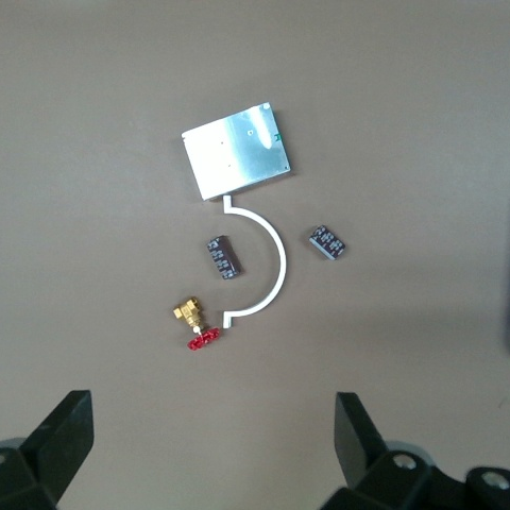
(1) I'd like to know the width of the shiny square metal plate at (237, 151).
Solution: ~12.9 cm
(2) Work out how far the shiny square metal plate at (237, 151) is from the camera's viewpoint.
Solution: ~57.4 cm
